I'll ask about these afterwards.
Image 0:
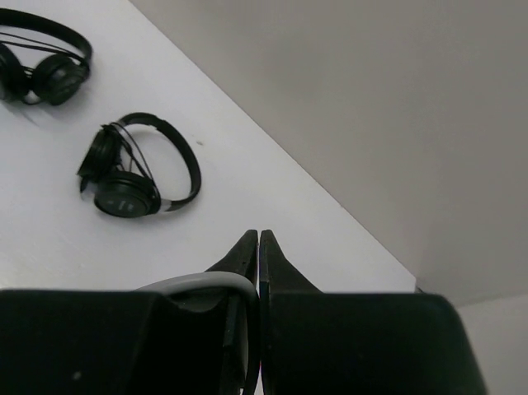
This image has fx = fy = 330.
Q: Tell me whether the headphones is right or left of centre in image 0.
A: left
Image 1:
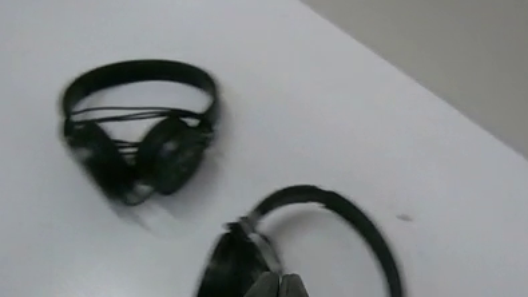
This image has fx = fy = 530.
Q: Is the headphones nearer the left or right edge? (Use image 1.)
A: left
